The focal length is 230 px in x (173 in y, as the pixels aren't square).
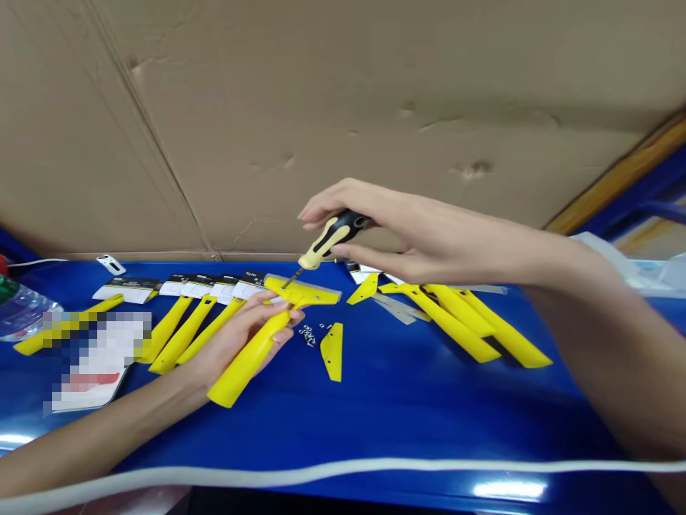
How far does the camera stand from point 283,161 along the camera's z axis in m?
0.303

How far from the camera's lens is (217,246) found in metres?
0.426

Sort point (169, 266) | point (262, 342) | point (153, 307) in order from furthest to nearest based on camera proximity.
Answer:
point (169, 266) > point (153, 307) > point (262, 342)

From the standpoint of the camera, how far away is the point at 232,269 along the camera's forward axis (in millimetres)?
409

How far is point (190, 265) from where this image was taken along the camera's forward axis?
421mm

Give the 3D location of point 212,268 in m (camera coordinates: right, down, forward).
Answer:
(-0.263, 0.029, 0.411)

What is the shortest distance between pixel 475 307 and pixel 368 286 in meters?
0.155

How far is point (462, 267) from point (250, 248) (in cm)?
39.0

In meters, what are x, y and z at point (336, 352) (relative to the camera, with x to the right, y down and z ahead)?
(-0.010, 0.174, 0.318)

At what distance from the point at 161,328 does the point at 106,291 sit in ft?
0.615

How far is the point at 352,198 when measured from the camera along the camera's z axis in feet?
0.548

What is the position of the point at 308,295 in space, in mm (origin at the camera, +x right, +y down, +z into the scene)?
(-46, 65, 294)

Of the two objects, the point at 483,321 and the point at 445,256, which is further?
the point at 483,321

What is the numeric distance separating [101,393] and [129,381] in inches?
1.25

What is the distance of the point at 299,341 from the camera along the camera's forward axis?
0.322 meters

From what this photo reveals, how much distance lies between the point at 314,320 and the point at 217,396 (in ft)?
0.611

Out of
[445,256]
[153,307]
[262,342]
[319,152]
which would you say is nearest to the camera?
[445,256]

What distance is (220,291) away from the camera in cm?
35.0

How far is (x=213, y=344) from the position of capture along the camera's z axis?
0.217 metres

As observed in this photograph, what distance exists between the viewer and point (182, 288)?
352 mm

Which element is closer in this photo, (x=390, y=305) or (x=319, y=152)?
(x=319, y=152)

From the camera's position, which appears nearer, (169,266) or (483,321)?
(483,321)

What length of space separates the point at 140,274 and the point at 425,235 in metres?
0.531
